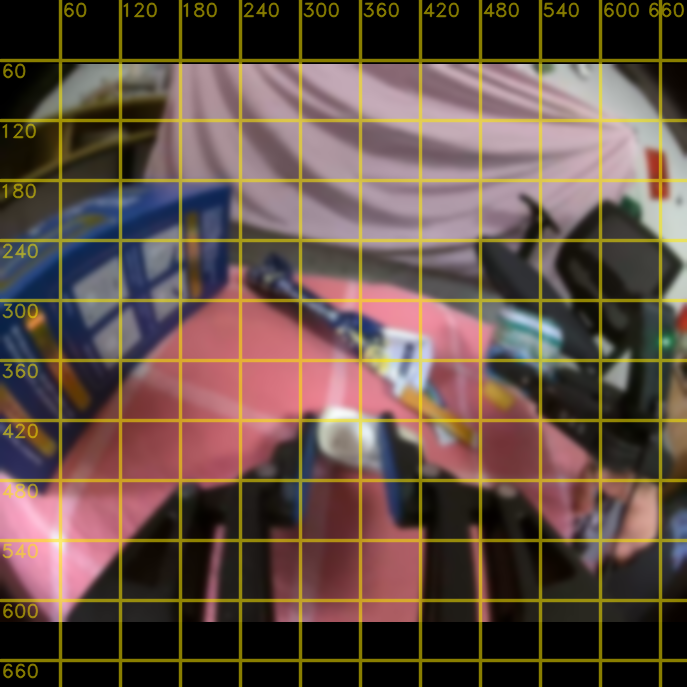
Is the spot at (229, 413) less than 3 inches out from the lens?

No.

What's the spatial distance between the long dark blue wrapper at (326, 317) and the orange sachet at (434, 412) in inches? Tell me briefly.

Around 3.6 inches, point to point.

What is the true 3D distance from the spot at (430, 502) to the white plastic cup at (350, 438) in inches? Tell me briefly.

The distance is about 2.2 inches.

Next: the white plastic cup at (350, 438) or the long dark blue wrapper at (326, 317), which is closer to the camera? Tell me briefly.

Pretty sure it's the white plastic cup.

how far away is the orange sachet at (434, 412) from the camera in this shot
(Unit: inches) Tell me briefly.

Estimated at 6.3 inches.

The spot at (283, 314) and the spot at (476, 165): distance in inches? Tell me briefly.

Roughly 35.5 inches in a straight line.

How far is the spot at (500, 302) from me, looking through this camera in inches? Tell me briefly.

That's 42.3 inches.

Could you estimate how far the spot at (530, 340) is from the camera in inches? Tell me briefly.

6.7 inches or so.

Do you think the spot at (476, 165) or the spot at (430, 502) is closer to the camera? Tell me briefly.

Pretty sure it's the spot at (430, 502).

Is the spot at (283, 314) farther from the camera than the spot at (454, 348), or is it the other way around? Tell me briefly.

That would be the spot at (454, 348).

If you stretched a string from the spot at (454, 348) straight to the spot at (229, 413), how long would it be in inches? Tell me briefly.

They're about 7.7 inches apart.

